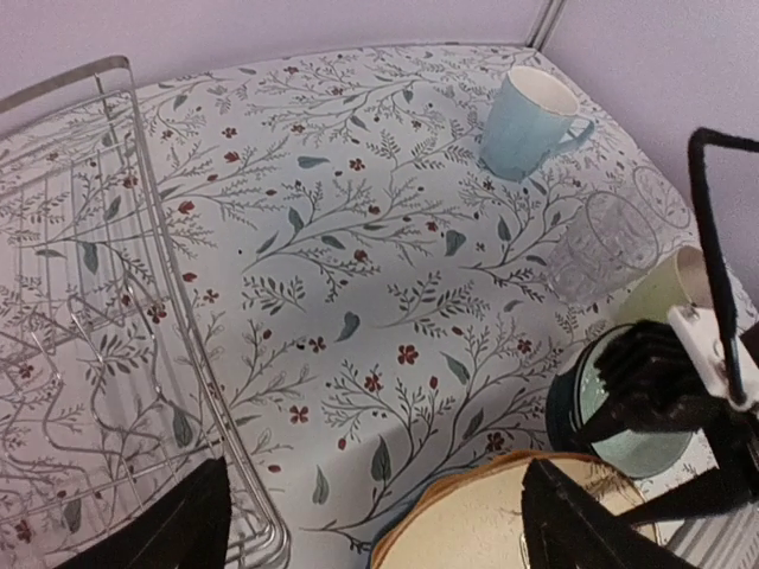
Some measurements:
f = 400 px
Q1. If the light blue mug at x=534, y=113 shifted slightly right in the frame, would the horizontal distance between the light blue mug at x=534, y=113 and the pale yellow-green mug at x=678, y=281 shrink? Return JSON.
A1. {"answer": "yes"}

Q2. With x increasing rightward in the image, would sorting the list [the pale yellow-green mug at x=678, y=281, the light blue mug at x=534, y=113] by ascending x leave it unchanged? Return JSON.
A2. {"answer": "no"}

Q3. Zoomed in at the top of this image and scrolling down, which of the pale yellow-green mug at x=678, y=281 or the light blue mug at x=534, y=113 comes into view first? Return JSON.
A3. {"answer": "the light blue mug"}

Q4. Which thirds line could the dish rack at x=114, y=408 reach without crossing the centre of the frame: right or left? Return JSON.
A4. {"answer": "left"}

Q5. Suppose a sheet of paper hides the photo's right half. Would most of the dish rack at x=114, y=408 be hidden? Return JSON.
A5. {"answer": "no"}

